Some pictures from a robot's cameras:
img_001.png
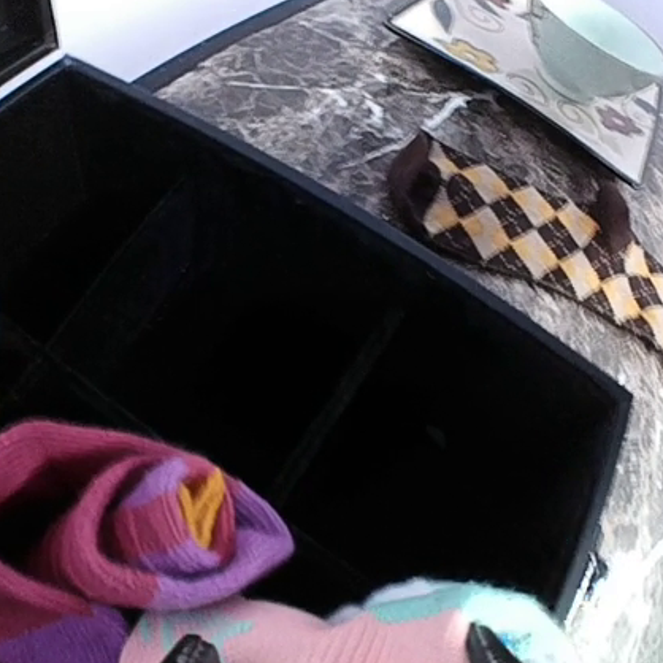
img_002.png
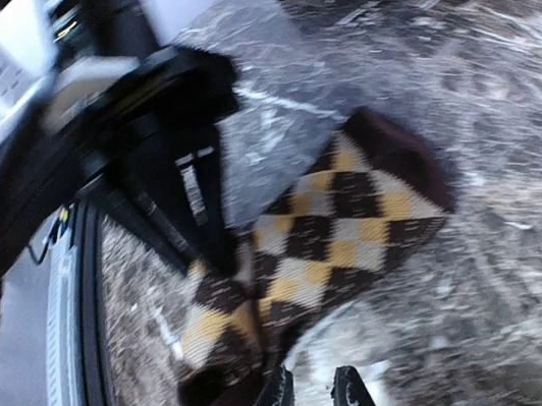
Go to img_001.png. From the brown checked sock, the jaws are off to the left as seen in the photo.
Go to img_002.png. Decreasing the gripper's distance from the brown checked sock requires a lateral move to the right.
